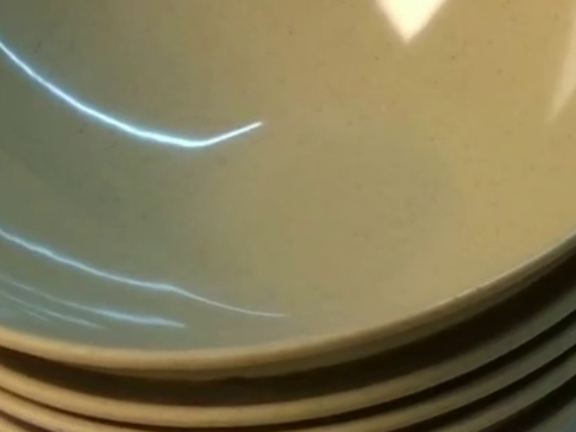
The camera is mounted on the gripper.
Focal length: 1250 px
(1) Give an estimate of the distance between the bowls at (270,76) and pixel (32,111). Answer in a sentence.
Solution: Measured in 3D, the distance from the bowls at (270,76) to pixel (32,111) is 7.4 centimetres.
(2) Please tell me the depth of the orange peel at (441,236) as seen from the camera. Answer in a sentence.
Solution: I don't see an orange peel.
